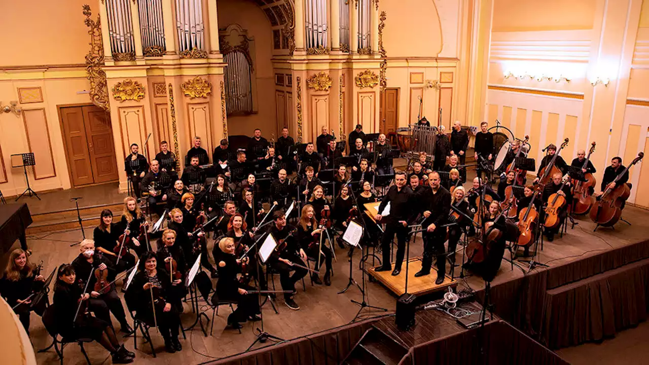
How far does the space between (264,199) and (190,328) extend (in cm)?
376

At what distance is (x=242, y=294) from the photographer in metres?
6.25

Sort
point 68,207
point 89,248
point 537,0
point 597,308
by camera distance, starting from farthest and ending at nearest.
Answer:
1. point 537,0
2. point 68,207
3. point 597,308
4. point 89,248

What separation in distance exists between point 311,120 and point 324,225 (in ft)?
18.4

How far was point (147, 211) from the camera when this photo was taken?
391 inches

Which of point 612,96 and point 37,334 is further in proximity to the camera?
point 612,96

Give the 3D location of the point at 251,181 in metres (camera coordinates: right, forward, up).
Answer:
(-1.27, 8.49, 0.01)

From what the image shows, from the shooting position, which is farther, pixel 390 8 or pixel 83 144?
pixel 390 8

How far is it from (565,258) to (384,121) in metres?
7.48

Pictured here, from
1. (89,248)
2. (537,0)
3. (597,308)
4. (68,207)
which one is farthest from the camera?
(537,0)

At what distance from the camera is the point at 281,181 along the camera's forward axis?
29.1ft

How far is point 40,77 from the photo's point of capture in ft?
34.8

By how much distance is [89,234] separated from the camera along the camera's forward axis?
9.44 metres

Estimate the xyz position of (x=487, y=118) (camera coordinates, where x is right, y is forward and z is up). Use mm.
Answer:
(4891, 14617, 1931)

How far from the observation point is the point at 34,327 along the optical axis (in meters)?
6.43

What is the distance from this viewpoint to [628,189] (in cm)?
904

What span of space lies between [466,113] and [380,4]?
4266 mm

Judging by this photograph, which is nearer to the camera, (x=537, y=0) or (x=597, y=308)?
(x=597, y=308)

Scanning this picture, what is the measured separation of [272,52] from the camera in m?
13.8

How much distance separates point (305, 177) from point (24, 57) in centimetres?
672

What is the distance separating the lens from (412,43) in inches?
557

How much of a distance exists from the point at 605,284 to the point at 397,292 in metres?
3.86

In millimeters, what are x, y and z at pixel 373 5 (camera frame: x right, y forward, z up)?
(1240, 12312, 4480)
